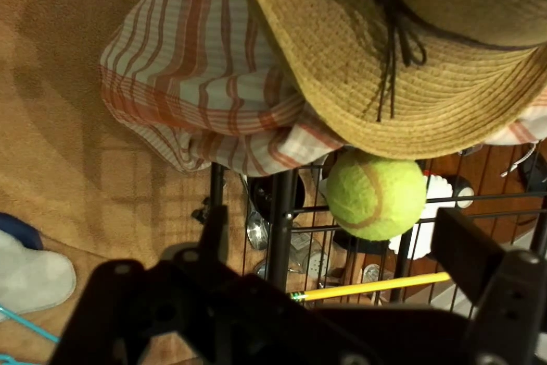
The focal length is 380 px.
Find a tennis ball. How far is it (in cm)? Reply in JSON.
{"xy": [376, 185], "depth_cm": 22.9}
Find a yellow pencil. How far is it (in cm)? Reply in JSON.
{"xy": [401, 280], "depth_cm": 32.0}
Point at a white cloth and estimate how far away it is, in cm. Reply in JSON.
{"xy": [24, 278], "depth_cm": 49.7}
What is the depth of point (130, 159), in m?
0.52
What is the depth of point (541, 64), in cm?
25.9
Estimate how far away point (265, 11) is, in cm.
14.6
